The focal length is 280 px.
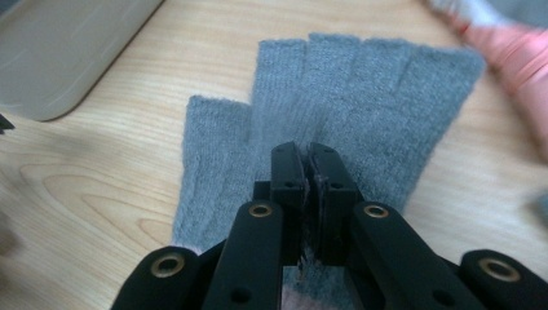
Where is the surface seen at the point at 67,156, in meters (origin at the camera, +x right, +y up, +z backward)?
(-0.147, -0.001, -0.199)

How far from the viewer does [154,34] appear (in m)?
0.255

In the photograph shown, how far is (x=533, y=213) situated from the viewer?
0.129 metres

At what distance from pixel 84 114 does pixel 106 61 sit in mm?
51

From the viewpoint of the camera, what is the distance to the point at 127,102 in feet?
0.709

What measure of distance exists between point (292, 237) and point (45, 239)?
174mm

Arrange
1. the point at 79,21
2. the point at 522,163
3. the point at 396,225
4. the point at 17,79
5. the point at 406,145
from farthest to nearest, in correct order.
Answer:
the point at 79,21, the point at 17,79, the point at 522,163, the point at 406,145, the point at 396,225

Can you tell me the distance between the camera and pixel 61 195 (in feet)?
0.602

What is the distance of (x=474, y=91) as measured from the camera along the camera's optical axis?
16.6 centimetres

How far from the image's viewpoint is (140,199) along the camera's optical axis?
0.560ft

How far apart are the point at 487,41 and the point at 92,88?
284mm

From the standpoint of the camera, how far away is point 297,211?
0.247 feet

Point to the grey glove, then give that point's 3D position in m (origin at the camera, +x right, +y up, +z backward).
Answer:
(349, 91), at (0.031, 0.026, -0.114)

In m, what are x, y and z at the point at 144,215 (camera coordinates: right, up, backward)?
(-0.076, -0.035, -0.165)

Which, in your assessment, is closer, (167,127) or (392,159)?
(392,159)

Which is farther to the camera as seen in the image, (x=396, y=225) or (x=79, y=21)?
(x=79, y=21)

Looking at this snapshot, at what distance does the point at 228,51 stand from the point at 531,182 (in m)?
0.209

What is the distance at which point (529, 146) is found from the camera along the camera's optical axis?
5.67 inches
